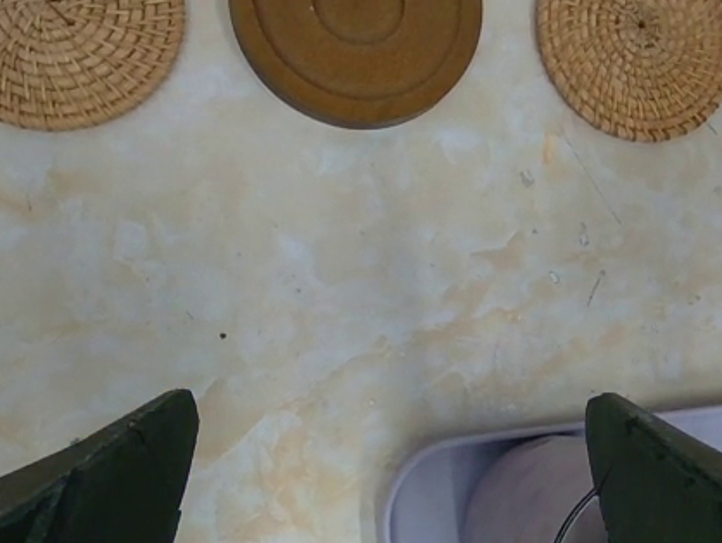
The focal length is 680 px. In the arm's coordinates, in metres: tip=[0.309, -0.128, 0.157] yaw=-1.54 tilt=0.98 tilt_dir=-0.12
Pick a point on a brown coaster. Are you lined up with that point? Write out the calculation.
Brown coaster: at (353, 2)
Going straight down, the gripper lands at: (321, 399)
Offset right in the picture ≈ 0.010 m
Offset up in the picture ≈ 0.168 m
Picture right, in the arm's axes = (cos(yaw), sin(yaw)) = (cos(-1.54), sin(-1.54)) = (0.031, -1.000)
Picture up, in the arm's axes = (-sin(yaw), cos(yaw)) = (1.000, 0.031)
Move = offset right · picture right + offset up · picture up = 0.010 · (0.031, -1.000) + 0.168 · (1.000, 0.031) = (0.168, -0.005) m
New position = tip + move = (0.309, -0.128) + (0.168, -0.005) = (0.477, -0.133) m
Length of the move = √(0.168² + (-0.005)²) = 0.168 m
Lined up (within 0.02 m)? 0.168 ≥ 0.02, so no
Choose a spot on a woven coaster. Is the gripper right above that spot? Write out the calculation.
Woven coaster: at (633, 16)
Going straight down, the gripper lands at: (321, 399)
Offset right in the picture ≈ 0.146 m
Offset up in the picture ≈ 0.181 m
Picture right, in the arm's axes = (cos(yaw), sin(yaw)) = (cos(-1.54), sin(-1.54)) = (0.031, -1.000)
Picture up, in the arm's axes = (-sin(yaw), cos(yaw)) = (1.000, 0.031)
Move = offset right · picture right + offset up · picture up = 0.146 · (0.031, -1.000) + 0.181 · (1.000, 0.031) = (0.186, -0.140) m
New position = tip + move = (0.309, -0.128) + (0.186, -0.140) = (0.495, -0.268) m
Length of the move = √(0.186² + (-0.140)²) = 0.233 m
Lined up (within 0.02 m)? 0.233 ≥ 0.02, so no
